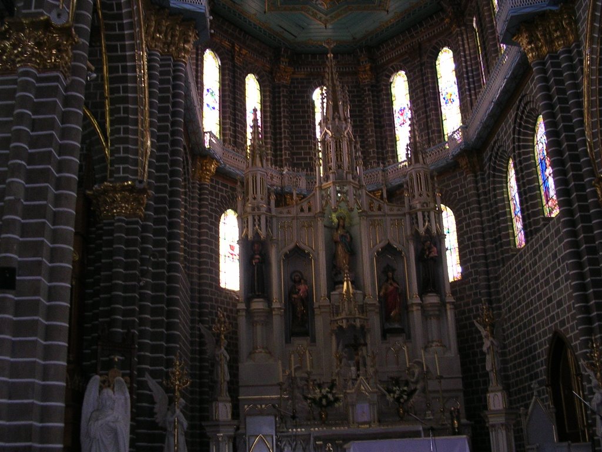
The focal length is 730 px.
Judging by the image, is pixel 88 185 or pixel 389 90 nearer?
pixel 88 185

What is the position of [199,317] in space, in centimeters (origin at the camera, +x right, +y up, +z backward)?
(-345, -309, -2455)

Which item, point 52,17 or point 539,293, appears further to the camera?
point 539,293

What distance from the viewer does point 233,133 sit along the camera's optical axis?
29.1 metres

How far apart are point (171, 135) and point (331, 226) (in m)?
8.43

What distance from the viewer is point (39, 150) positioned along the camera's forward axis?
11.2 meters

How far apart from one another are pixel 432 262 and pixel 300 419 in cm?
698

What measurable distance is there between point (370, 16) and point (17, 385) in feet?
80.5

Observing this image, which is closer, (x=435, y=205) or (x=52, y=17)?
(x=52, y=17)

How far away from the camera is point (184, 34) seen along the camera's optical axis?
1922 cm

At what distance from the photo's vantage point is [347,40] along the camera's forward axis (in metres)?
32.3

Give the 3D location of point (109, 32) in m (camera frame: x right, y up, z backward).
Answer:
(-4.49, 4.52, -16.98)

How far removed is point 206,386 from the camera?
78.2 feet

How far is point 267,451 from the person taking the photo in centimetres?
1816

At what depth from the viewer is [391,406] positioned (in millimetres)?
21766

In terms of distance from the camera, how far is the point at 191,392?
2341 cm

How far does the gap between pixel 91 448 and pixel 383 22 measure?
2397cm

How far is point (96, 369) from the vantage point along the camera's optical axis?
14.3 metres

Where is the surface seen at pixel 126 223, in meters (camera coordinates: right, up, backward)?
(-3.93, 0.05, -16.33)

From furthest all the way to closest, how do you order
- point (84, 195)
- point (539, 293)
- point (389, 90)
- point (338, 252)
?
point (389, 90) → point (338, 252) → point (539, 293) → point (84, 195)

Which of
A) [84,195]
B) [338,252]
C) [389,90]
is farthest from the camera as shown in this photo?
[389,90]

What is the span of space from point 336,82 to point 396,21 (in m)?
5.03

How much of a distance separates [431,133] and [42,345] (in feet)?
70.9
